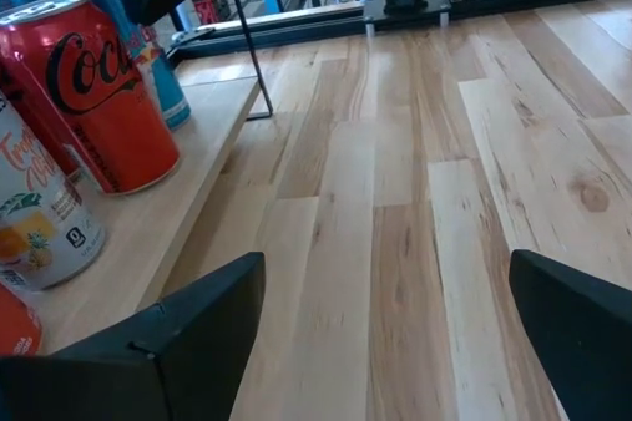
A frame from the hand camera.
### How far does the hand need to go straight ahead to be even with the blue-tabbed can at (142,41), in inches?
Approximately 9.8 inches.

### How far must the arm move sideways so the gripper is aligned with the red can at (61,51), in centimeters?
Left 17.5 centimeters.

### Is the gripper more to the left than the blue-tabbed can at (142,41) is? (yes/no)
No.

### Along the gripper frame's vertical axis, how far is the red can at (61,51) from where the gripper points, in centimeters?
Up 5.7 centimeters.

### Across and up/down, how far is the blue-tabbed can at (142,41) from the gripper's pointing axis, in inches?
Left 7.1 inches, up 2.6 inches.

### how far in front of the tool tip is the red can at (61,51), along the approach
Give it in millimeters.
Approximately 142 millimeters.

